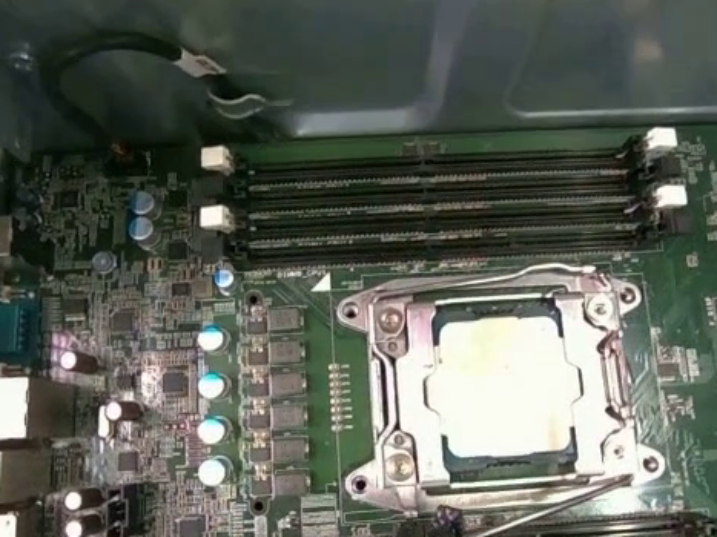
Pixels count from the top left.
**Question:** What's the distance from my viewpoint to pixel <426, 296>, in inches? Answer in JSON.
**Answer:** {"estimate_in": 8.0}

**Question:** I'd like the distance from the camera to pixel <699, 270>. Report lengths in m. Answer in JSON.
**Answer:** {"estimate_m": 0.206}

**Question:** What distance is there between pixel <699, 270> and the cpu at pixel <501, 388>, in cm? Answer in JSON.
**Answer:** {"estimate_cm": 8.5}

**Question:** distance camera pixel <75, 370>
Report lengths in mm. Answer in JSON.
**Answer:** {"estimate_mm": 190}

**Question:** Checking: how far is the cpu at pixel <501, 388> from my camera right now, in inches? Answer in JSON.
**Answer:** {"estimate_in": 7.4}

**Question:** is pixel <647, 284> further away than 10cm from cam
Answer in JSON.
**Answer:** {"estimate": true}

